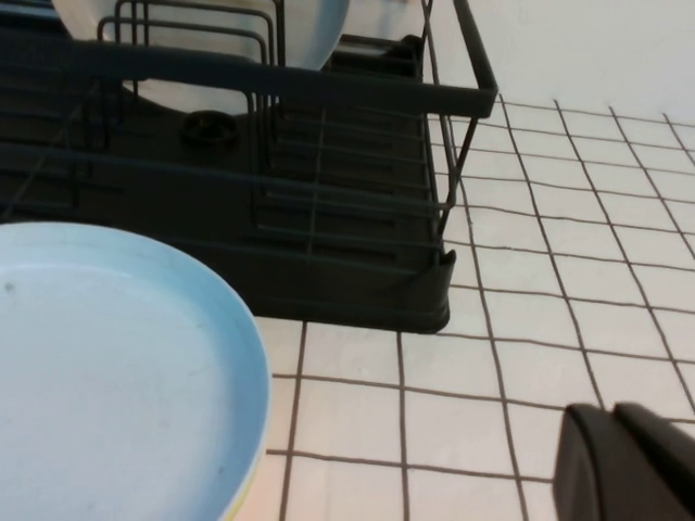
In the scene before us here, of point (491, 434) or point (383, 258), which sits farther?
point (383, 258)

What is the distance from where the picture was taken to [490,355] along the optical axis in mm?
332

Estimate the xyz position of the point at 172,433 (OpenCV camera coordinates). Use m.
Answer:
(-0.066, 0.065, 0.260)

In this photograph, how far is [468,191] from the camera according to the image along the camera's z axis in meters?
0.442

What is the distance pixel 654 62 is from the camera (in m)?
0.544

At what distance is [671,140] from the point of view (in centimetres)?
53.3

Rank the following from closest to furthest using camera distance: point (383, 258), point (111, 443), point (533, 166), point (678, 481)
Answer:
1. point (678, 481)
2. point (111, 443)
3. point (383, 258)
4. point (533, 166)

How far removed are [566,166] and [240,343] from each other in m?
0.312

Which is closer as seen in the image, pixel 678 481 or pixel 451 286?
pixel 678 481

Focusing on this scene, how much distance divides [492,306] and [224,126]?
21.3 cm

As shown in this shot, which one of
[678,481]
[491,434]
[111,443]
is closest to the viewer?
[678,481]

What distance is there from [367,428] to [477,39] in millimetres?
179

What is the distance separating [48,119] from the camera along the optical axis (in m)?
0.418

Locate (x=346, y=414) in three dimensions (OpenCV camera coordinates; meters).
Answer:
(0.004, 0.065, 0.292)

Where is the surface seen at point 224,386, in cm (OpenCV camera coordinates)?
(-4.7, 4.9, 27.1)

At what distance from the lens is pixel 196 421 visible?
26.2cm

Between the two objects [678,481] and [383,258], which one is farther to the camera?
[383,258]

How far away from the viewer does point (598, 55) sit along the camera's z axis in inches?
21.34

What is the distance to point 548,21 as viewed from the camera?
52.8 cm

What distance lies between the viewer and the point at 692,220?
451 millimetres

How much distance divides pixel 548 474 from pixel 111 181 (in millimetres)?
277

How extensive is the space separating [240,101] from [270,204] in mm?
116

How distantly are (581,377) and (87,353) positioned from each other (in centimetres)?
23.5
